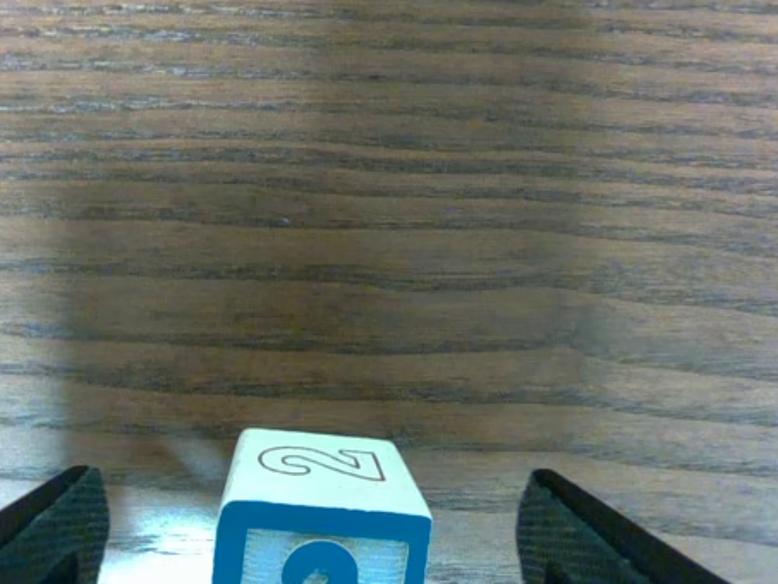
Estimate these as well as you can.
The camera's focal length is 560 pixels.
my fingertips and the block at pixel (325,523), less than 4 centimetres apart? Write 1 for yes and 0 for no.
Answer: 1
